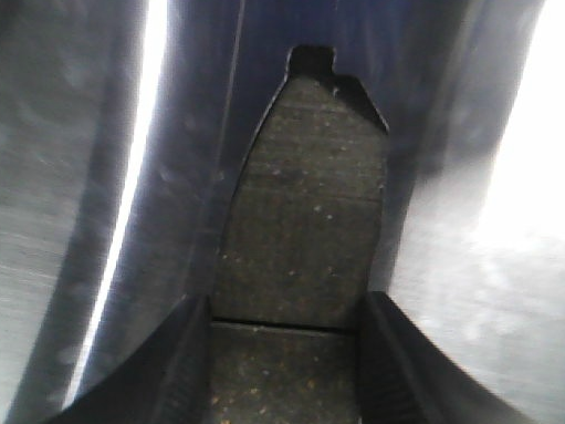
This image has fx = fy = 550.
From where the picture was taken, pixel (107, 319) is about 209 millimetres away.
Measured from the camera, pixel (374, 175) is 133 millimetres away.
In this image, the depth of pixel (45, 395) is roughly 207 millimetres.
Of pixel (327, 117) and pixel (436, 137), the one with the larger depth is pixel (436, 137).
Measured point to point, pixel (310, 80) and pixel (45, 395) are 152 millimetres apart.
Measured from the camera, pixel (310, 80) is 154 millimetres away.
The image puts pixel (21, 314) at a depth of 209 millimetres.
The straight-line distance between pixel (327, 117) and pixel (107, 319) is 119 millimetres.
